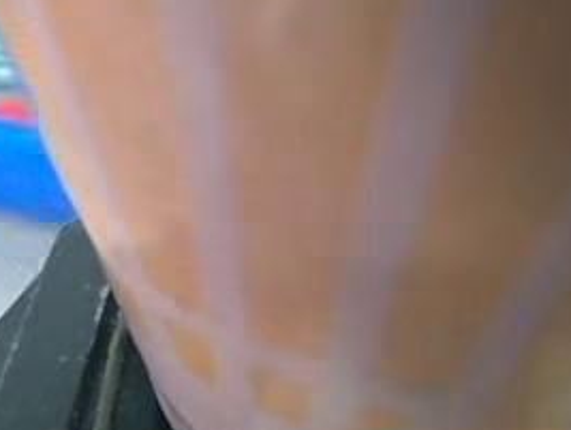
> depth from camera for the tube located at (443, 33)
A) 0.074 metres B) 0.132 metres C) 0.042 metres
C)
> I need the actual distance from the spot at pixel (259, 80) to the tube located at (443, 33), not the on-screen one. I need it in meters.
0.011 metres
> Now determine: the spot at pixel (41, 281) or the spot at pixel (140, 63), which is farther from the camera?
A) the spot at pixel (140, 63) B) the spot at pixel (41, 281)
B)
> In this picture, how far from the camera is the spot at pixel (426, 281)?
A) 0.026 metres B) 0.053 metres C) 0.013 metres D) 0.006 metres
B)
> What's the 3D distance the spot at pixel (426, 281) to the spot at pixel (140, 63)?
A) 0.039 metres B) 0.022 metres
B)
